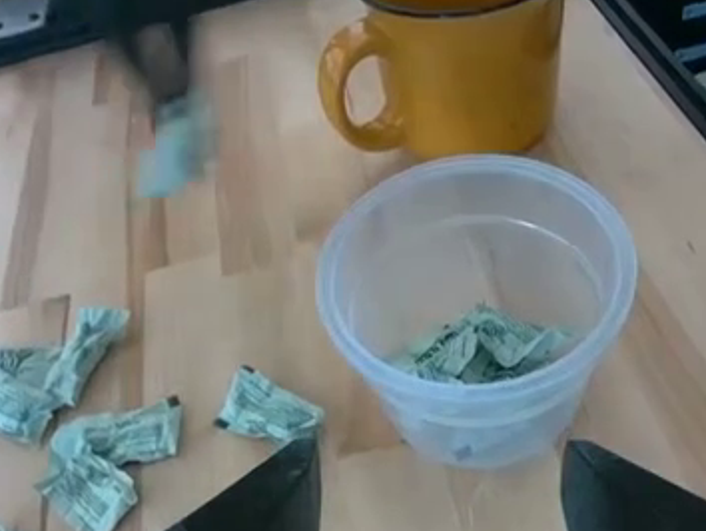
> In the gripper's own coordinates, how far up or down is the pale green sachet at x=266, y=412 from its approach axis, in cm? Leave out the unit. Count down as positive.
6.5
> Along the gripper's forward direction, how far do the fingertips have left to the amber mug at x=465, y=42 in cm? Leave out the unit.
23.7
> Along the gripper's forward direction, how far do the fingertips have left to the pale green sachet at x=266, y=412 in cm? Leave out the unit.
16.3
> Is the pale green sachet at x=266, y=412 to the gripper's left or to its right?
left
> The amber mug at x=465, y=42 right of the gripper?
yes
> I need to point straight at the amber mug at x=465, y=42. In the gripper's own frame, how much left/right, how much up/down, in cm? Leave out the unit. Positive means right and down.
(2.7, -9.0)
